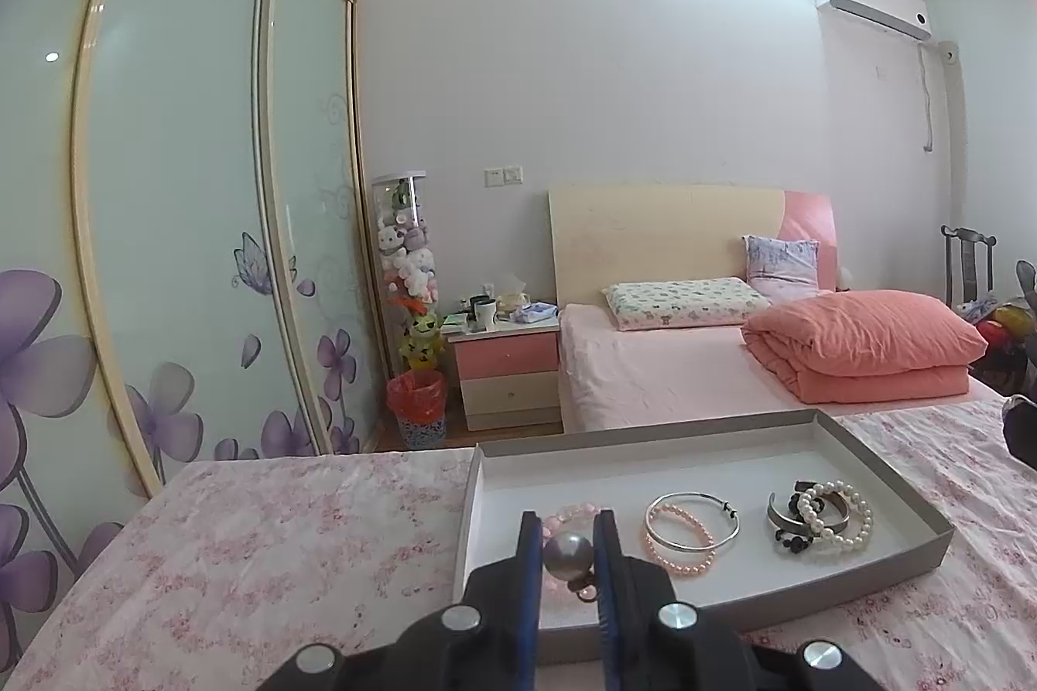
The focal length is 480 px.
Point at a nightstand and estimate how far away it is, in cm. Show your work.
Position in the image: (507, 368)
Endpoints: (502, 322), (512, 427)
Span in pixels = √((512 - 502)² + (427 - 322)²) = 105 px
Real span ≈ 46.1 cm
Depth = focal length · real span / span in pixels = 480 · 46.1 / 105 = 210.7 cm
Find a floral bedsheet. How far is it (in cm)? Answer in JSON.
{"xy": [253, 560], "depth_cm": 30.6}
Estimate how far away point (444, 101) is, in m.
1.812
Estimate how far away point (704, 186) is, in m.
2.007
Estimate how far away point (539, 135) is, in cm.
192.0
